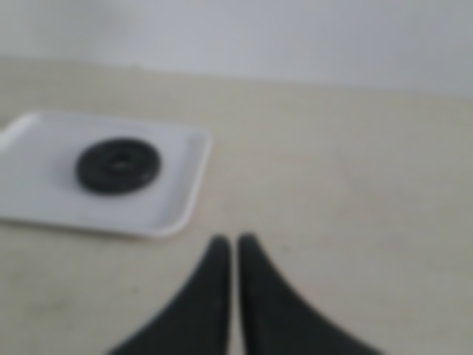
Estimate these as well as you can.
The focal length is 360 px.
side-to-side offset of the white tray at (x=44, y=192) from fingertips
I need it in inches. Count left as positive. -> +7.8
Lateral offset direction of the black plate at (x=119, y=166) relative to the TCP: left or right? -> left
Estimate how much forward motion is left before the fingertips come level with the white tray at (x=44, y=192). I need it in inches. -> 9.9
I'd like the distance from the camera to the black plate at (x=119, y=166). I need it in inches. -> 16.8
